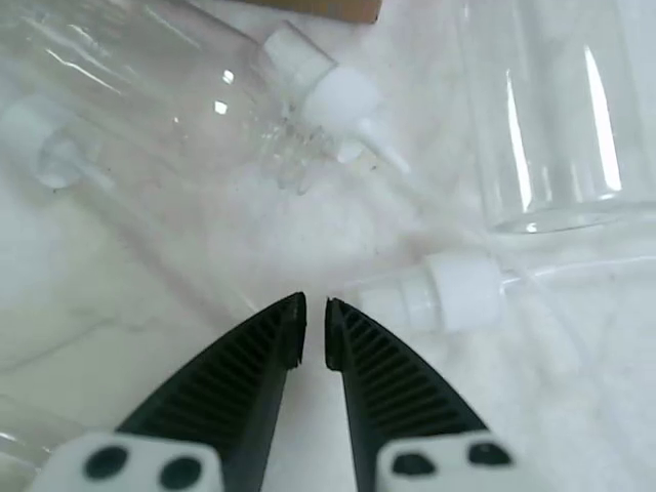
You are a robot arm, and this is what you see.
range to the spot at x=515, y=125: 168 mm
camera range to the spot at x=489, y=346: 165 mm
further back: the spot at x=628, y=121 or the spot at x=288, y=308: the spot at x=628, y=121
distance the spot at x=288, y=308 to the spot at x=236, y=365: 29 mm
